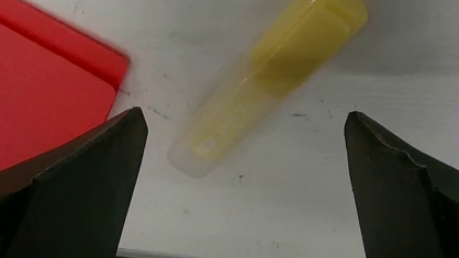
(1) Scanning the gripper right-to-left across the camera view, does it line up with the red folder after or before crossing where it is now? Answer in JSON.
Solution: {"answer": "after"}
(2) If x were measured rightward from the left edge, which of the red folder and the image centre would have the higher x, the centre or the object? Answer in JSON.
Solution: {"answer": "the centre"}
